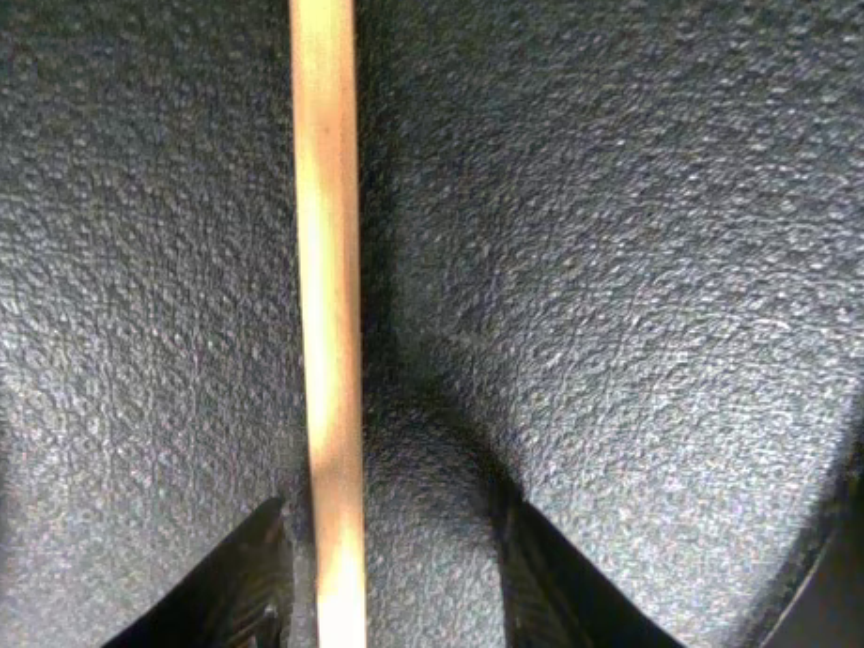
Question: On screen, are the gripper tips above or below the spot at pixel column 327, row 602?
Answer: above

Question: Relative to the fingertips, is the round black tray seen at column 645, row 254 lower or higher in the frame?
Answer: higher

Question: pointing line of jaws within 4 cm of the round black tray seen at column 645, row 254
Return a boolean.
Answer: false

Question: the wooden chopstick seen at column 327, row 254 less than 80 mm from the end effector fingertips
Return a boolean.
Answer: true

